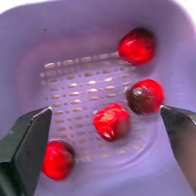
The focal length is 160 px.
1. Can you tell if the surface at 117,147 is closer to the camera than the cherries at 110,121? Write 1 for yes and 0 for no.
0
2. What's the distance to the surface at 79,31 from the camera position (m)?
0.133m
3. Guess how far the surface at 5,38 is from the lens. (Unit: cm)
10.3cm
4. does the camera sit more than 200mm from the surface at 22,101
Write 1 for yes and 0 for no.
0
